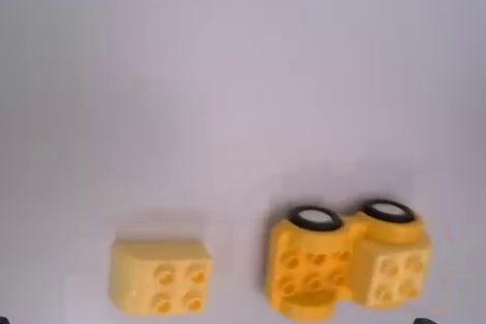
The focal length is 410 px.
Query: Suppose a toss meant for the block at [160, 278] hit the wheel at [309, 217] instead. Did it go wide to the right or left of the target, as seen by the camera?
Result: Right.
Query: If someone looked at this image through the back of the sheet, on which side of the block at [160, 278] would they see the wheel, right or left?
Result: Left.
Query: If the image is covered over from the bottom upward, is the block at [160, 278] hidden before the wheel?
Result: Yes.
